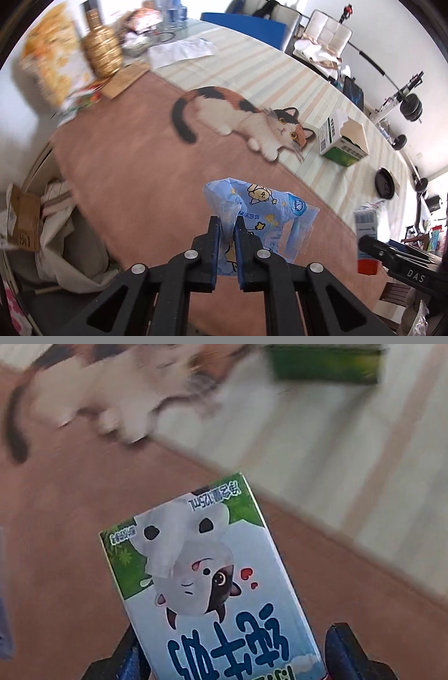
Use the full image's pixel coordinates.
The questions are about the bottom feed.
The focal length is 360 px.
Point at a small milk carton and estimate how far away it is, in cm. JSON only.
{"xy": [218, 630], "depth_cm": 9.9}
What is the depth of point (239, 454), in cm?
25.2
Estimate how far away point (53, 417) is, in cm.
31.4
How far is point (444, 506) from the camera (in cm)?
20.9
